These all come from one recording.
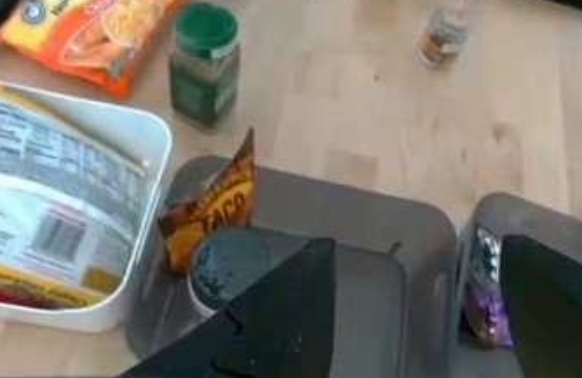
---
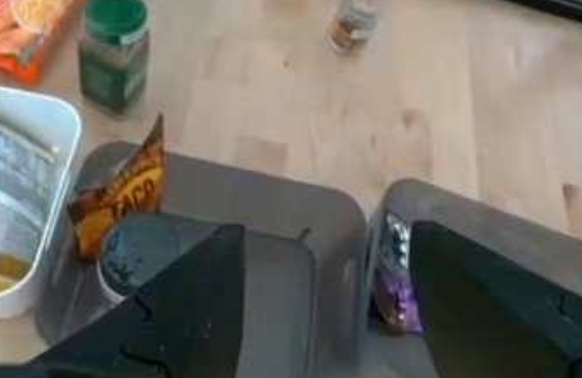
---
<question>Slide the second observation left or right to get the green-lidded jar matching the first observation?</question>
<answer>right</answer>
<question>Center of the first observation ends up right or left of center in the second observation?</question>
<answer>left</answer>
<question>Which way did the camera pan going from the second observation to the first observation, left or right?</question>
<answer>left</answer>
